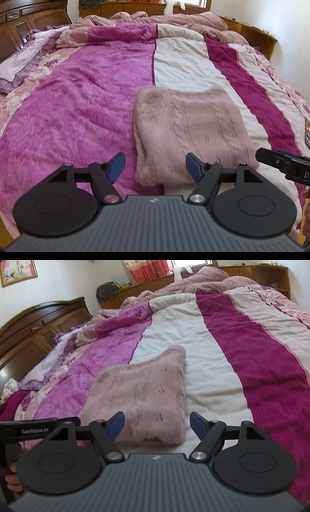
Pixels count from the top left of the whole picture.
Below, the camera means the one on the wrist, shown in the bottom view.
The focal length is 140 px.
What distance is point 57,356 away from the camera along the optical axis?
0.800m

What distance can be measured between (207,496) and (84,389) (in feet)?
1.511

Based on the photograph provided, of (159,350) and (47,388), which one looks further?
(47,388)

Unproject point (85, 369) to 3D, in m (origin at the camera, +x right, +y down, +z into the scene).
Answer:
(-0.301, -0.044, 0.552)

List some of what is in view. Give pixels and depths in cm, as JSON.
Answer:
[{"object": "pink knit", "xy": [143, 399], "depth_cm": 21.8}, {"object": "headboard", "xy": [38, 324], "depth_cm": 107.9}]

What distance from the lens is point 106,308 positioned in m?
2.329

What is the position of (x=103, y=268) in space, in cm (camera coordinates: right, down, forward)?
(-109.8, -225.4, 210.3)

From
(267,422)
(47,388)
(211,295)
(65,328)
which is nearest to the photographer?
(267,422)

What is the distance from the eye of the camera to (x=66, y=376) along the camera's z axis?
55.8cm

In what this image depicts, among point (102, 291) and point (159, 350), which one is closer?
point (159, 350)

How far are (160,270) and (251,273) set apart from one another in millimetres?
1507

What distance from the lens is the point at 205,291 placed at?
725 millimetres

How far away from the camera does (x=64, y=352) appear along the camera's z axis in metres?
0.867

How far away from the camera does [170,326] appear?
61.7 cm

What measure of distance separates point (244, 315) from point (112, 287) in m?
2.520

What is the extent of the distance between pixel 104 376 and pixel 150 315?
23.64 inches

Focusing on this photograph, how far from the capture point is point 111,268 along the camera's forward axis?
2.119 meters

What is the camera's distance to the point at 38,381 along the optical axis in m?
0.602
